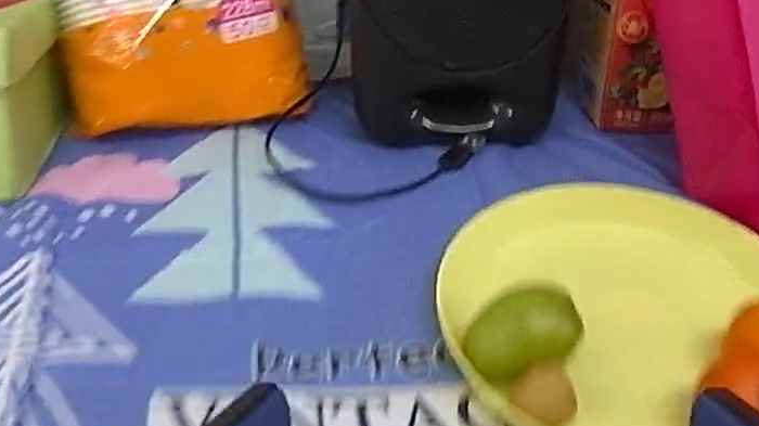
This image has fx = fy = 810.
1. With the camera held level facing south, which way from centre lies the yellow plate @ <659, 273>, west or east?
west
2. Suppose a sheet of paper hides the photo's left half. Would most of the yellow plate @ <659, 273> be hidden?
no
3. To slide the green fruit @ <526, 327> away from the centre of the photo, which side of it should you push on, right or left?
left
